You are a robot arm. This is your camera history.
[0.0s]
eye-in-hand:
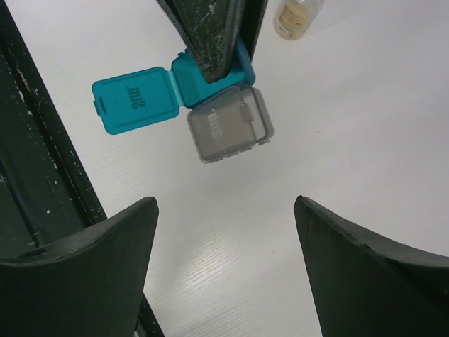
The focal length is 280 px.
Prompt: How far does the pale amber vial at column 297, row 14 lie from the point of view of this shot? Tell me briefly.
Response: It's 35.4 cm away.

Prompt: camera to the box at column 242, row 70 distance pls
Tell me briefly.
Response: Roughly 13.3 cm from the viewpoint.

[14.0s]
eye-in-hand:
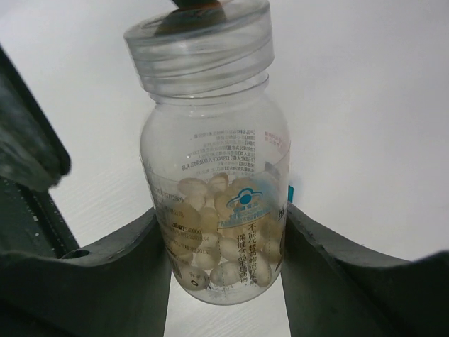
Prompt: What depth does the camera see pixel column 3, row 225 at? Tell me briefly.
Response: Somewhere near 36.0 cm.

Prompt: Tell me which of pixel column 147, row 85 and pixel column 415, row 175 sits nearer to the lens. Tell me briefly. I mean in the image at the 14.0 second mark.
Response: Pixel column 147, row 85 is closest.

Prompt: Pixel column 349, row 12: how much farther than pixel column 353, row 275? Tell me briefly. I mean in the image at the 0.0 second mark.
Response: It's 33.9 cm farther away.

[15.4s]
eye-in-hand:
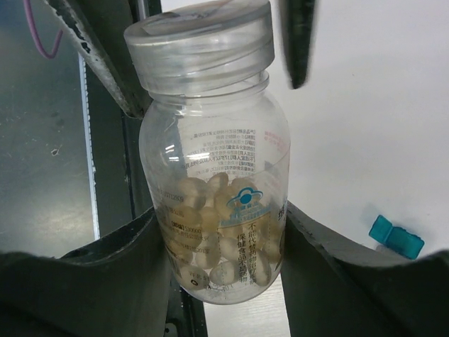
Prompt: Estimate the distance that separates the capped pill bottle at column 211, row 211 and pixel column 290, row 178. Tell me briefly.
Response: My estimate is 31.6 cm.

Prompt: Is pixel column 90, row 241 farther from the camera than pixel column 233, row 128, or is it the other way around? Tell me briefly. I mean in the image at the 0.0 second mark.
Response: Pixel column 233, row 128 is further.

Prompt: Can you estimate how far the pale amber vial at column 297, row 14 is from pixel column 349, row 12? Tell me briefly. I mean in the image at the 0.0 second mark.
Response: Approximately 12.7 cm.

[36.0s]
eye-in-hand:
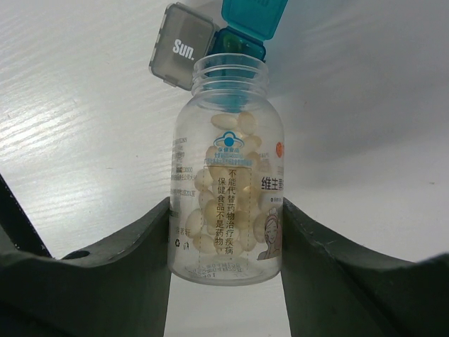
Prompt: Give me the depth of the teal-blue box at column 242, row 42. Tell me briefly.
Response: About 14.5 cm from the camera.

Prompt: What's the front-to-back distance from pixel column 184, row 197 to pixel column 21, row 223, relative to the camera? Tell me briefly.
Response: Approximately 14.4 cm.

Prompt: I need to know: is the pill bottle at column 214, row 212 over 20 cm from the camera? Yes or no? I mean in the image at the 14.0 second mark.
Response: no

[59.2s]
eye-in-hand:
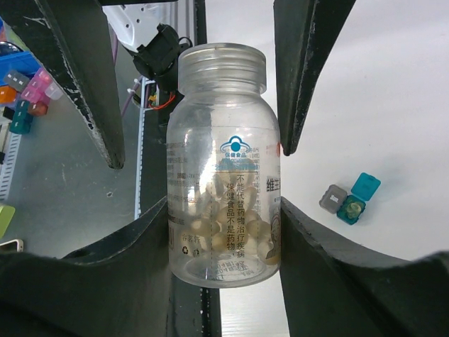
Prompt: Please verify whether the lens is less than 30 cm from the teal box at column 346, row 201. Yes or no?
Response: no

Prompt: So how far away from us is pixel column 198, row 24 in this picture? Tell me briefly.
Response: I'd estimate 65.2 cm.

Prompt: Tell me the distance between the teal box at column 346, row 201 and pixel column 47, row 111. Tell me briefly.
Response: Estimated: 71.6 cm.

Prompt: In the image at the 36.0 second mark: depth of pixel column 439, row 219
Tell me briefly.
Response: Its depth is about 18.1 cm.

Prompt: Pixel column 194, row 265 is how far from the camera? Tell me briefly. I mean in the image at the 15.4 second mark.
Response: 10.0 cm, roughly.

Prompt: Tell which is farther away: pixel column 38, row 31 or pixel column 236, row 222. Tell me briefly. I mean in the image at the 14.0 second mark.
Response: Pixel column 38, row 31 is farther.

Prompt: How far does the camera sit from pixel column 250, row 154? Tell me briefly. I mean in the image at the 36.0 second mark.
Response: Close to 10.9 cm.

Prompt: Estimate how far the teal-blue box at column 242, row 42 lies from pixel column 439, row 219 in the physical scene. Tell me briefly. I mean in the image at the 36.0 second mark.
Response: About 17.1 cm apart.

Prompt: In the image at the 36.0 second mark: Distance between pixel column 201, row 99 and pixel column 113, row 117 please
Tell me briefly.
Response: Somewhere around 10.4 cm.

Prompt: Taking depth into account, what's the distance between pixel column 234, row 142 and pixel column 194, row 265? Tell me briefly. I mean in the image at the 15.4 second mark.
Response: About 4.9 cm.

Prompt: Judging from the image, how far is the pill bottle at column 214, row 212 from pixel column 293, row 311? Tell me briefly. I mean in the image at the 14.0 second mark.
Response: It comes to 5.5 cm.

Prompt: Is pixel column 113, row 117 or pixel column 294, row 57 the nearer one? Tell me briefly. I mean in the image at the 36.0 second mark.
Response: Going with pixel column 294, row 57.

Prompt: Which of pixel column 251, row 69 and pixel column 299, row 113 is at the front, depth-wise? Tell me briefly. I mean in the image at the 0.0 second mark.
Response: Pixel column 251, row 69.

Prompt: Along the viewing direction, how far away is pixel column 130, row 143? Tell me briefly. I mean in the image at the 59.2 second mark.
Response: It's about 58.5 cm away.

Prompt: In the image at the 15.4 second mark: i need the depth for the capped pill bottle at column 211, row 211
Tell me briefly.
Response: Estimated at 8.7 cm.

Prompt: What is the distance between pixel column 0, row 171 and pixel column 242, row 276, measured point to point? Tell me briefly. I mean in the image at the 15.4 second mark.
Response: ~55.2 cm

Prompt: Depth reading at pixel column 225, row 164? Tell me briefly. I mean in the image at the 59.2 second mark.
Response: That's 10.7 cm.

